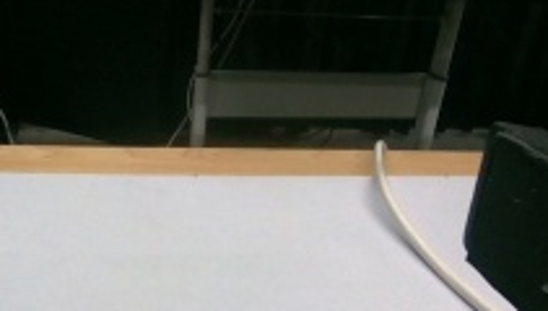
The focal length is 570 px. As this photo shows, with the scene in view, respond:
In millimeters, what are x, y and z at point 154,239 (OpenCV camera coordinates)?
(-76, 54, 350)

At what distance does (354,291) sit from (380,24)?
2.09m

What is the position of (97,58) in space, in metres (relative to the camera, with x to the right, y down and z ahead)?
(-0.645, -0.357, 1.995)

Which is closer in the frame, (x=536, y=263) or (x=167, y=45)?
(x=536, y=263)

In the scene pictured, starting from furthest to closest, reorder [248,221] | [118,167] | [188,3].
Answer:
[188,3]
[118,167]
[248,221]

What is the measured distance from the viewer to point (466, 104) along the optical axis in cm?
262.0

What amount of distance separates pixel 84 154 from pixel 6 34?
1.74m

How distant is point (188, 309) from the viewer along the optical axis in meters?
0.29

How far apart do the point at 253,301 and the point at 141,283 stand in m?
0.06

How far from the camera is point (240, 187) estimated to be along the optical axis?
1.428ft

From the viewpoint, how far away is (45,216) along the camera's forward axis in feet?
1.18

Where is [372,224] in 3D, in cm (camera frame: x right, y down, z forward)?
(6.6, 4.8, 40.9)

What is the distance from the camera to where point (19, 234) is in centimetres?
33.4

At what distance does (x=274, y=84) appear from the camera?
1.93 meters

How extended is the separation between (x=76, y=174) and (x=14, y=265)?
12.9 centimetres

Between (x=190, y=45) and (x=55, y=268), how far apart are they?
179.0 centimetres

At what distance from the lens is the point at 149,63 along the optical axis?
2004mm

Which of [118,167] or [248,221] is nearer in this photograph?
[248,221]

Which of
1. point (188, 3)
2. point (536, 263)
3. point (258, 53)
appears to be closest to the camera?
point (536, 263)

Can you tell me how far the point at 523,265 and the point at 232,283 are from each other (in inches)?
9.30

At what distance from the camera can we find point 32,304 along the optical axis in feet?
0.90

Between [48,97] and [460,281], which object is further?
[48,97]

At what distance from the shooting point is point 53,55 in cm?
199.3
